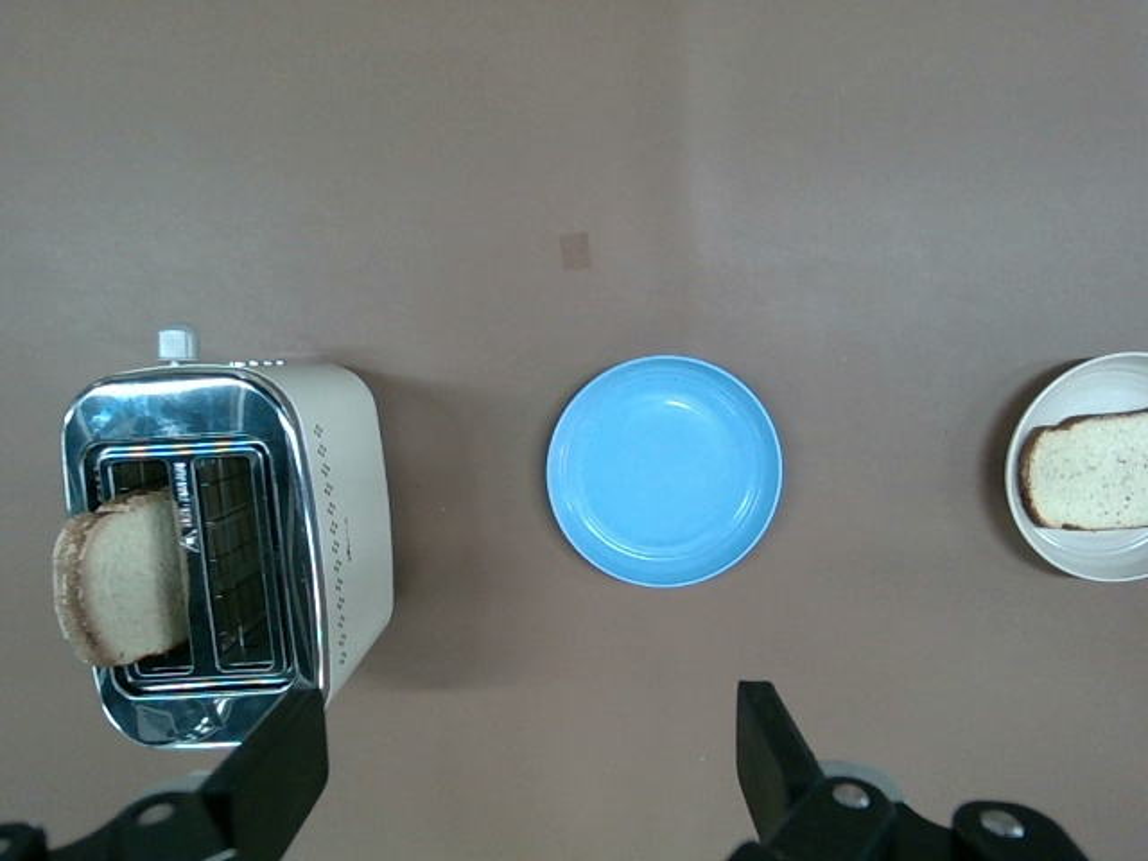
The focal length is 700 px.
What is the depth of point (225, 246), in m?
0.588
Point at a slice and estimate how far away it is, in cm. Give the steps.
Location: (117, 556)
Opposite edges: (111, 501), (129, 662)
Apparent size = sqrt((129 - 111)**2 + (662 - 501)**2) = 162 px
Physical size ~ 9.7 cm
Depth = focal length * physical size / apparent size = 700 * 9.7 / 162 = 41.9 cm
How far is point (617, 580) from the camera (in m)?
0.623
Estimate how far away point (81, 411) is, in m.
0.423
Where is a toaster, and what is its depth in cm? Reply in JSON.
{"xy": [264, 449], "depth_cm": 42.6}
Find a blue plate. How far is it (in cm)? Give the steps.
Location: (664, 461)
Opposite edges: (547, 470), (781, 470)
Apparent size = 781 - 547 = 234 px
Physical size ~ 19.8 cm
Depth = focal length * physical size / apparent size = 700 * 19.8 / 234 = 59.2 cm
